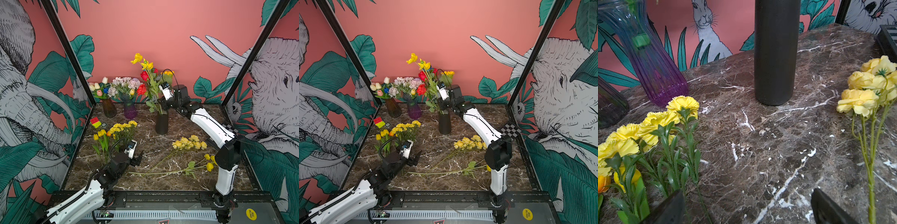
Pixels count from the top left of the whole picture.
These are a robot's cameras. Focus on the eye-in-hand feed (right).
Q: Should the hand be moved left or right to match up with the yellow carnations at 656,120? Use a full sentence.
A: Horizontally, the yellow carnations at 656,120 is offset from the gripper to the left.
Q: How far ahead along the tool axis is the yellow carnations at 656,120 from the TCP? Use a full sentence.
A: Along the tool axis, the yellow carnations at 656,120 sits beyond the tool tip by 17.3 cm.
